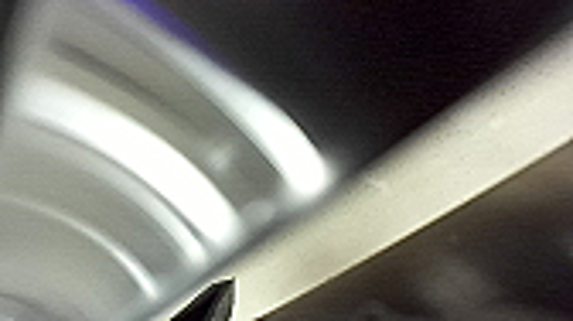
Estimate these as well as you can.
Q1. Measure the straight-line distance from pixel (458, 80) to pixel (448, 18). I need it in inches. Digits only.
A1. 1

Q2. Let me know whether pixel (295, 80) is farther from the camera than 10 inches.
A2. no

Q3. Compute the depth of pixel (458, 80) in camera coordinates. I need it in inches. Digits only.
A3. 5

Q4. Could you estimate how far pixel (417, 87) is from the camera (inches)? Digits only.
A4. 5

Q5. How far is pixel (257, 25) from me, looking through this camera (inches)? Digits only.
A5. 5

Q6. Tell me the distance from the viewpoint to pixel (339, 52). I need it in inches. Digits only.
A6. 5

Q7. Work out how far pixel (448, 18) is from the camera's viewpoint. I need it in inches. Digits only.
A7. 4

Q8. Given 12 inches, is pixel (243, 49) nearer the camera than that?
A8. yes

